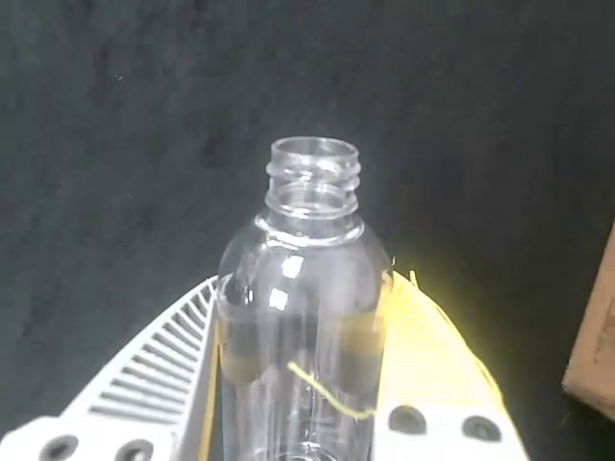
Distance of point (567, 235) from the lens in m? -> 0.183 m.
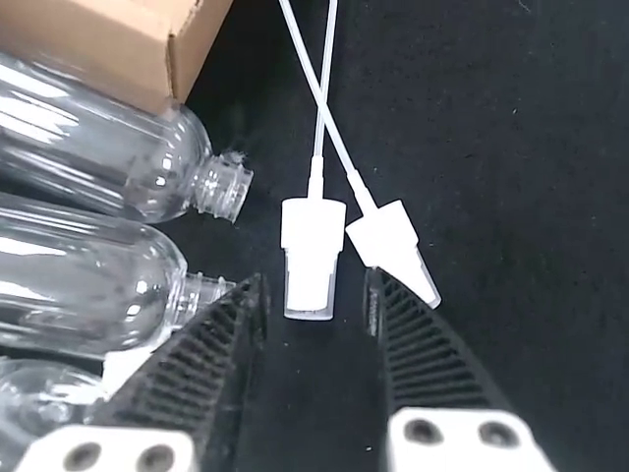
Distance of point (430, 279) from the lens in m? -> 0.182 m.
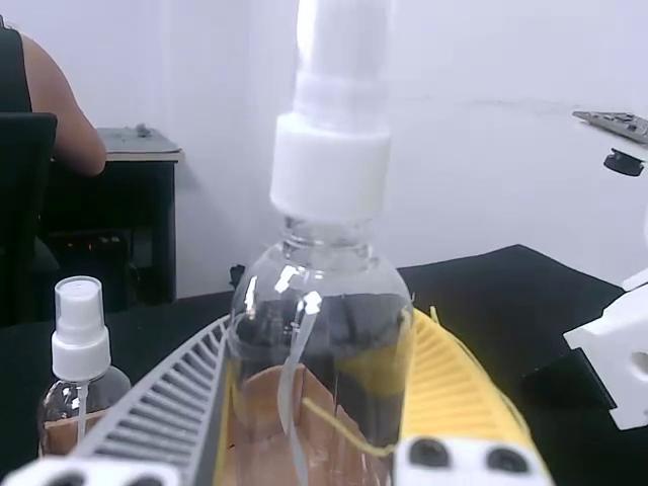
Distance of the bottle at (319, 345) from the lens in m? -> 0.096 m.
